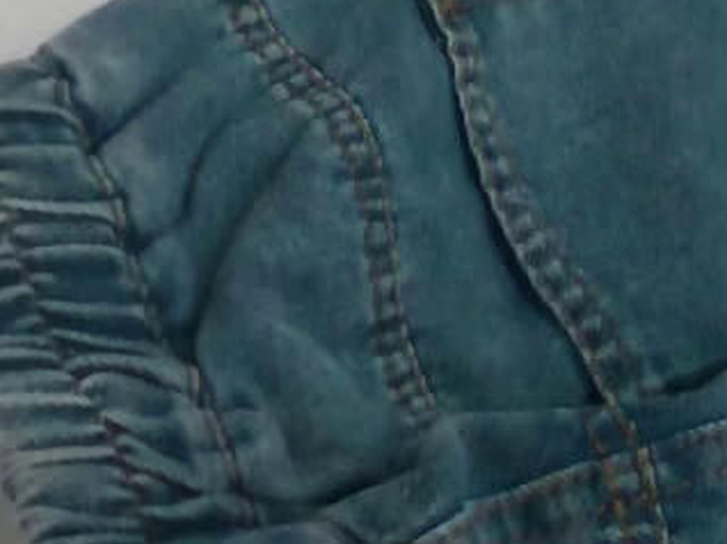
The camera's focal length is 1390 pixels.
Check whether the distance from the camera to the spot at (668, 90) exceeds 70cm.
No
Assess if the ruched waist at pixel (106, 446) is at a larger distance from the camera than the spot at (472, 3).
No
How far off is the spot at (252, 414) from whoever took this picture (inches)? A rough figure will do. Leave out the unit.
10
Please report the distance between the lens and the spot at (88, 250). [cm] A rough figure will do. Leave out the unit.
27
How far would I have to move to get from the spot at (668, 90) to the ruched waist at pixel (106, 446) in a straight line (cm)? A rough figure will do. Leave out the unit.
16
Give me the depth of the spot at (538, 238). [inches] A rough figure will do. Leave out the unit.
12
